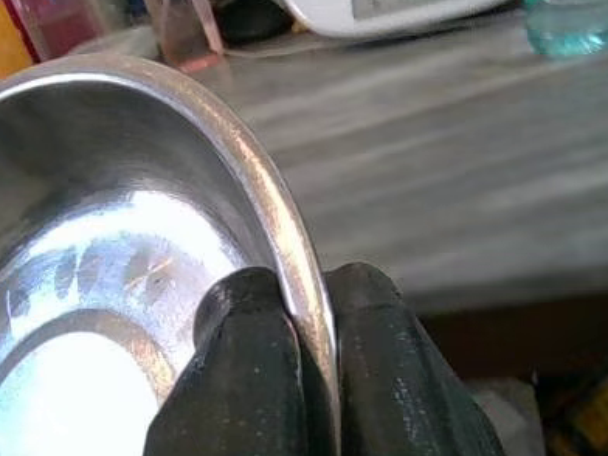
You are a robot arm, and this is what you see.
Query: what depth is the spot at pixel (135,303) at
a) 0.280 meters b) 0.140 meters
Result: b) 0.140 meters
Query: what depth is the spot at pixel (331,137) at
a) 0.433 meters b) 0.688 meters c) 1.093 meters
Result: a) 0.433 meters
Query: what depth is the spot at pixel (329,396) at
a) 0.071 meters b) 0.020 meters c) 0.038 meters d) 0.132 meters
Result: a) 0.071 meters
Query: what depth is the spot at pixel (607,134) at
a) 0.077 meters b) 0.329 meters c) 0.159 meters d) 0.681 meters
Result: b) 0.329 meters
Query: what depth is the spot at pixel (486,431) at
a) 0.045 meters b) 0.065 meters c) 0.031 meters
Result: b) 0.065 meters
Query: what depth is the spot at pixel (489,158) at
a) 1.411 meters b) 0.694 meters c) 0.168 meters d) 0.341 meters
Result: d) 0.341 meters
